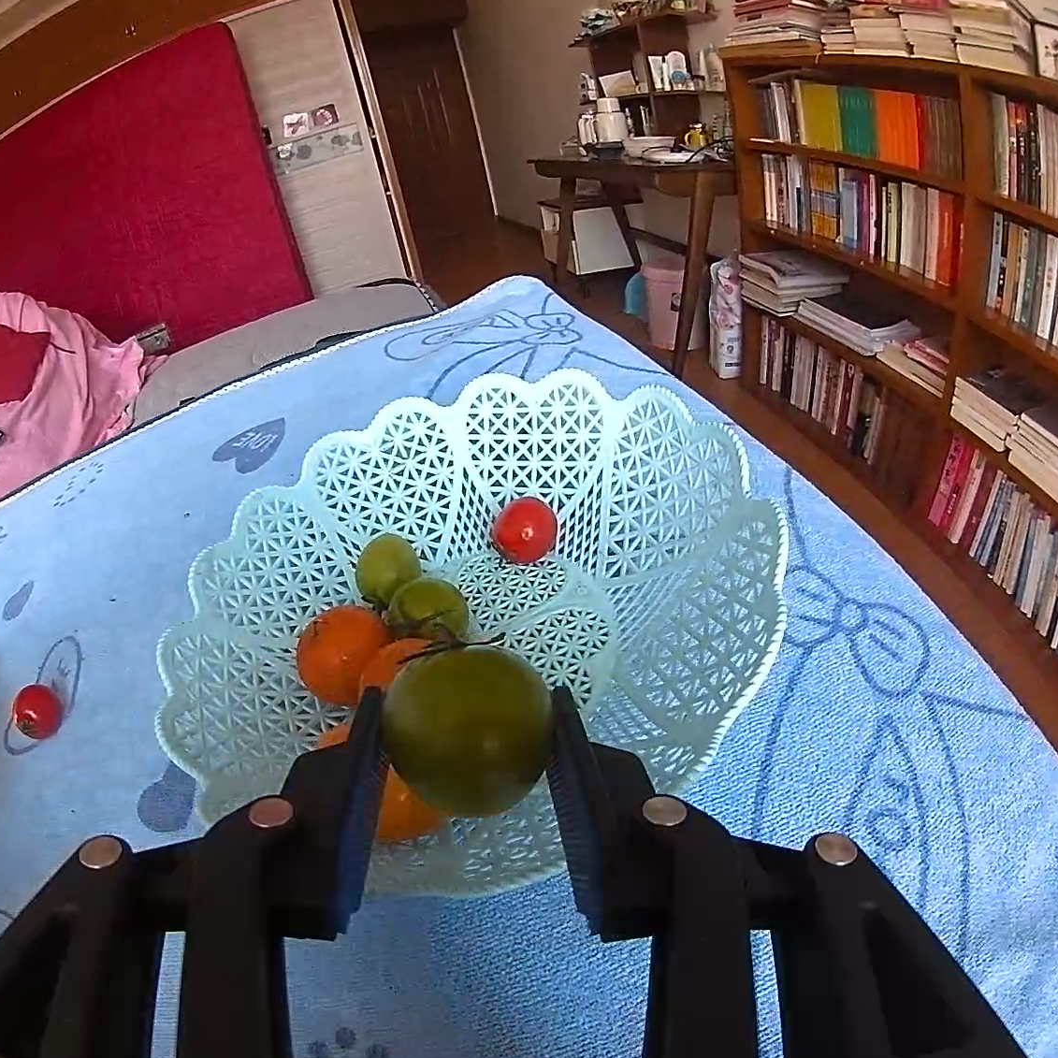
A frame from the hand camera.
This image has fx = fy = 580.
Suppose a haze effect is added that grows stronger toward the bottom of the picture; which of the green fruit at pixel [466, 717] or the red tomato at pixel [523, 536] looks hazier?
the green fruit

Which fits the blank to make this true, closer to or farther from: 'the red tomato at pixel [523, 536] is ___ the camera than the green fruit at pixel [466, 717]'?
farther from

